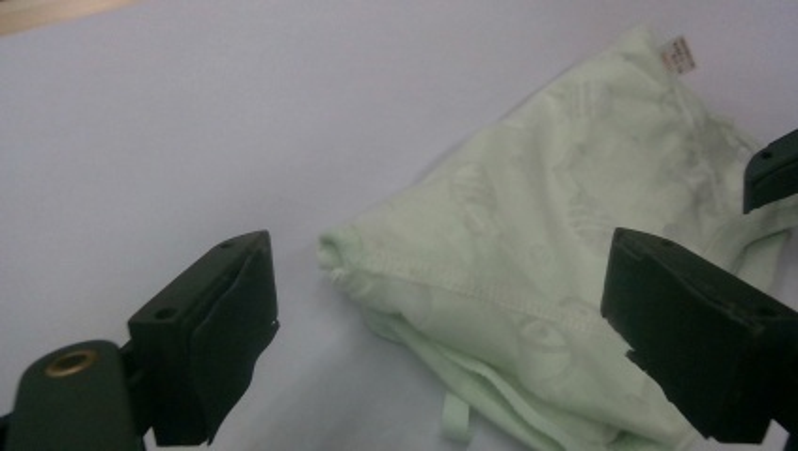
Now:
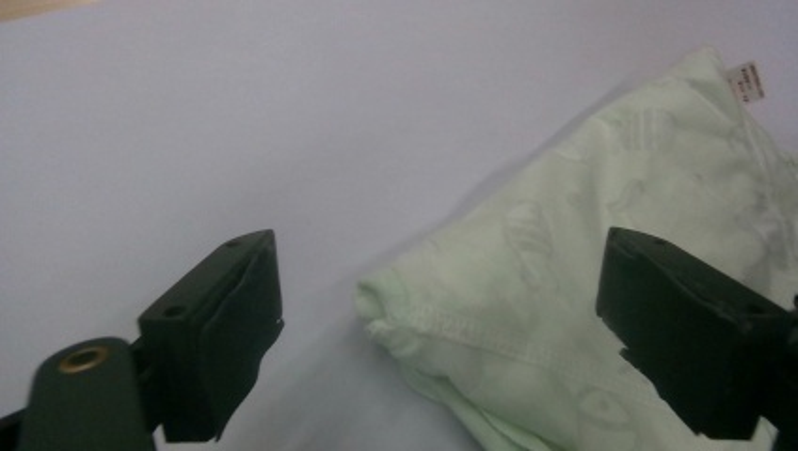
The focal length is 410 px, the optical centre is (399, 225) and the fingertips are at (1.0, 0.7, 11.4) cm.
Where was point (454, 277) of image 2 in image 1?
[404, 226]
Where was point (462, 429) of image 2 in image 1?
[417, 361]
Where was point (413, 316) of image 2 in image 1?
[366, 260]
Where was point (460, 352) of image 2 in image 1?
[410, 289]
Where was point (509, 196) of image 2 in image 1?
[458, 160]
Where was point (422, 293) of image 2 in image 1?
[375, 241]
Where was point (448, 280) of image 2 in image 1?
[398, 230]
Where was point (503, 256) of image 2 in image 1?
[448, 208]
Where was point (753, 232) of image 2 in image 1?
[683, 183]
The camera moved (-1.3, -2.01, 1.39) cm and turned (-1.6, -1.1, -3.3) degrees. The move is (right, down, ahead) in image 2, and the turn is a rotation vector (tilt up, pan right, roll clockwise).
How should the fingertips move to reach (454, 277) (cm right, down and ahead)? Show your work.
Match in image 1: (404, 226)
Lens distortion: small
Without the rotation = (404, 226) rotated by (1.6, 1.1, 3.3) degrees = (412, 215)
Parallax in y = 215 - 277 = -62 px
Pixels from centre = 215 - 225 = -10 px
Depth = (focal length × move down - pixels from centre × move ahead) / parallax = (410 × (-2.01) - (-10) × 1.39) / (-62) = (-824.1 - (-13.9)) / (-62) = -810.2 / (-62) = 13.1 cm
Right of the camera = (x - centre x) × depth / focal length = (454 - 399) × 13.1 / 410 = 1.8 cm
Down from the camera = (y - centre y) × depth / focal length = (277 - 225) × 13.1 / 410 = 1.7 cm
Offset = (right, down, depth) - fingertips = (1.8, 1.7, 13.1) - (1.0, 0.7, 11.4) = (0.8, 1.0, 1.7) cm
Between the fingers? maybe
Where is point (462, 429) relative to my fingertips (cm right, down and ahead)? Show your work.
Match in image 1: (417, 361)
Lens distortion: small
Without the rotation = (417, 361) rotated by (1.6, 1.1, 3.3) degrees = (417, 350)
Parallax in y = 350 - 429 = -79 px
Pixels from centre = 350 - 225 = 125 px
Depth = (focal length × move down - pixels from centre × move ahead) / parallax = (410 × (-2.01) - 125 × 1.39) / (-79) = (-824.1 - 173.75) / (-79) = -997.85 / (-79) = 12.6 cm
Right of the camera = (x - centre x) × depth / focal length = (462 - 399) × 12.6 / 410 = 1.9 cm
Down from the camera = (y - centre y) × depth / focal length = (429 - 225) × 12.6 / 410 = 6.3 cm
Offset = (right, down, depth) - fingertips = (1.9, 6.3, 12.6) - (1.0, 0.7, 11.4) = (0.9, 5.6, 1.2) cm
Between the fingers? no
